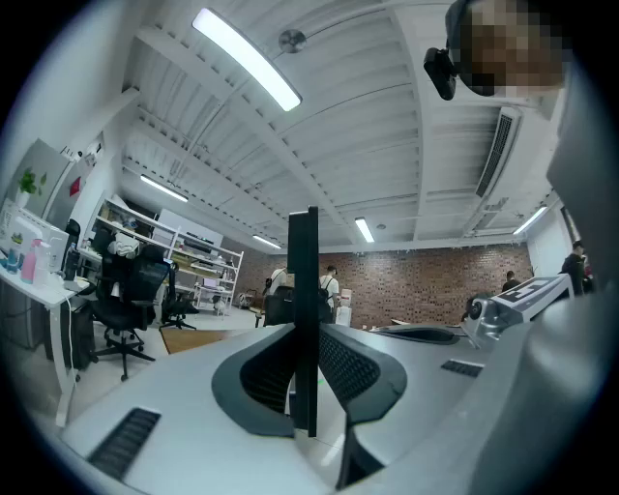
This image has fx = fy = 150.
### i need the depth for the spot at pixel (348, 207)
From where the picture was taken, the spot at pixel (348, 207) is about 288 cm away.

### distance from camera to the spot at pixel (243, 236)?
The distance from the camera to the spot at pixel (243, 236) is 429 cm.

### Guess how far the spot at pixel (223, 277) is from the lens.
The spot at pixel (223, 277) lies at roughly 367 cm from the camera.

### Which one is more in the foreground, the spot at pixel (260, 268) or the spot at pixel (283, 131)?
From the camera's viewpoint, the closer of the spot at pixel (260, 268) and the spot at pixel (283, 131) is the spot at pixel (283, 131).

### How far are the spot at pixel (283, 131) and the spot at pixel (223, 277) from each other?
Straight-line distance, the spot at pixel (283, 131) to the spot at pixel (223, 277): 377 cm.

### Given the spot at pixel (402, 200) and the spot at pixel (398, 150), return the one farther from the camera.
In this photo, of the spot at pixel (402, 200) and the spot at pixel (398, 150), the more distant one is the spot at pixel (402, 200).

